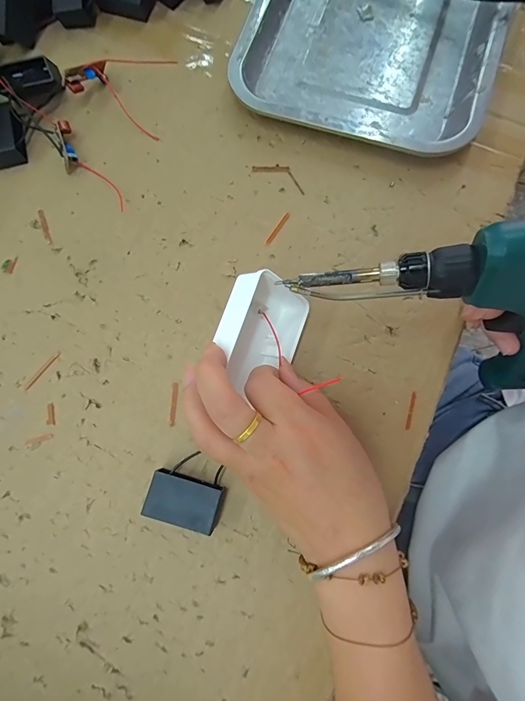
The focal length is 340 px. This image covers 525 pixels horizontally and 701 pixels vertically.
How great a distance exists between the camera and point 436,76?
303mm

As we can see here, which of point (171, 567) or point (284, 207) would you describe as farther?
point (284, 207)

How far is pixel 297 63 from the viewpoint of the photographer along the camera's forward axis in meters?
0.308

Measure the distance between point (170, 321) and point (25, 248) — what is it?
0.449 ft

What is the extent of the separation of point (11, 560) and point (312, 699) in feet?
0.704

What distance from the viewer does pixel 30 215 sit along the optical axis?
0.938 ft

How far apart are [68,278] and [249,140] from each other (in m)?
0.190

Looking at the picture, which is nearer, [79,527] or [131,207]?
[79,527]

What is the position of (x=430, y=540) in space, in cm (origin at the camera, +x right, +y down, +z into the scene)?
(13.4, 15.2, 27.6)

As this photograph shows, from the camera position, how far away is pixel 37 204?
28.8 centimetres

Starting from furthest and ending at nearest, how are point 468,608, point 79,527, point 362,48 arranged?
point 362,48
point 79,527
point 468,608

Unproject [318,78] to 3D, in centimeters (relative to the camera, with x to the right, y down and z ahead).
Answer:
(5.0, -23.9, 30.3)

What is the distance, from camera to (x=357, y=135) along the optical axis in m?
0.273

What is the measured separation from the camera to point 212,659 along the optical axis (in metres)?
0.218

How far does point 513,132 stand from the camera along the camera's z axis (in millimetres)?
292

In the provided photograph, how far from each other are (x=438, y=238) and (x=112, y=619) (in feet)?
1.173

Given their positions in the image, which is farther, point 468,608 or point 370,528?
point 468,608

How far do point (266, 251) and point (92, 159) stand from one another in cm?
17.3

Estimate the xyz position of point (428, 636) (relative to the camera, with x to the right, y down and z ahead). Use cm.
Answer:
(12.8, 22.0, 26.4)

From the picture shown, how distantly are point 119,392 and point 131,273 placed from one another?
9.4 cm

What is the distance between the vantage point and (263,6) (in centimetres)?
30.5

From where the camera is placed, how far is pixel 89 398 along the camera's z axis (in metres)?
0.254

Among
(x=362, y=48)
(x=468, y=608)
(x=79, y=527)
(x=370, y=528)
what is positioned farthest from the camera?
(x=362, y=48)
